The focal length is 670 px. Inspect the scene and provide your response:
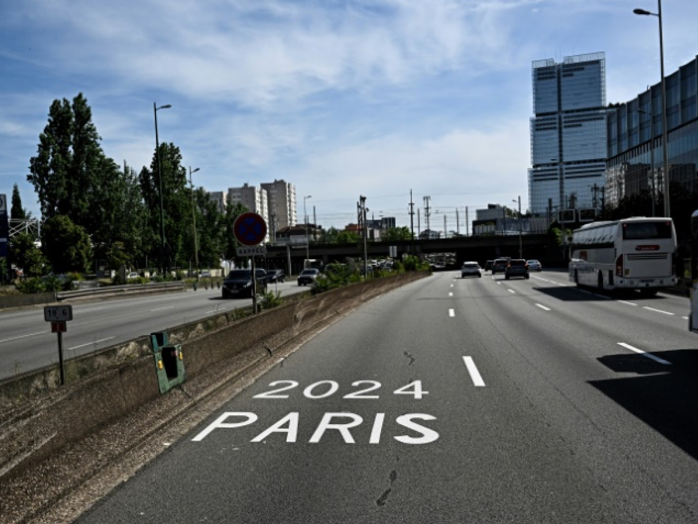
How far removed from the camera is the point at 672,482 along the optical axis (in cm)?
517

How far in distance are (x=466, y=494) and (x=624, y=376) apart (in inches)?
224

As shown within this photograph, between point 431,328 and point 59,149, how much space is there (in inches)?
2103

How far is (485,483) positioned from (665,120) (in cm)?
3250

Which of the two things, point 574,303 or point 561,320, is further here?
point 574,303

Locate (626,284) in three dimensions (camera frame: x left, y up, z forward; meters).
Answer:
(-11.19, -0.92, 26.88)

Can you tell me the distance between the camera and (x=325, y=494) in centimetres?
510

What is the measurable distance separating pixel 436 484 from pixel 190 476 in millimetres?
2056

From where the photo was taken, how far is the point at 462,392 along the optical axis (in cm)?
901

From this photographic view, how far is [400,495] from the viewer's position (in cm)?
505

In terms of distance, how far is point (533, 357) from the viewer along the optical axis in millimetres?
12118

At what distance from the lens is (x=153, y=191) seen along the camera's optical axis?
73870 millimetres

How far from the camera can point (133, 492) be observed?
5278mm

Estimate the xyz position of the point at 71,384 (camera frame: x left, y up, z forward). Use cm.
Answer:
(253, -111, 610)

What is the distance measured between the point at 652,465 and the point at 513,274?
49.7 metres

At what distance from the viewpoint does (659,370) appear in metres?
10.3

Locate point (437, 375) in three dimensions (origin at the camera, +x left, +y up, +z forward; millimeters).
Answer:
(-1378, -1767, 10407)

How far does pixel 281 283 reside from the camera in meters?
63.8

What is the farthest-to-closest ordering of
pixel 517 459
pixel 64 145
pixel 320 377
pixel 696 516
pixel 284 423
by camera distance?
pixel 64 145
pixel 320 377
pixel 284 423
pixel 517 459
pixel 696 516

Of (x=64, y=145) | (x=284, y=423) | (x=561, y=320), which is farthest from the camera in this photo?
(x=64, y=145)

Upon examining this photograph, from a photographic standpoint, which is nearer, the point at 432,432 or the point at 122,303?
the point at 432,432

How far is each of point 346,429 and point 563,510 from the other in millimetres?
2929

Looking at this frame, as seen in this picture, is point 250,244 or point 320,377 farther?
point 250,244
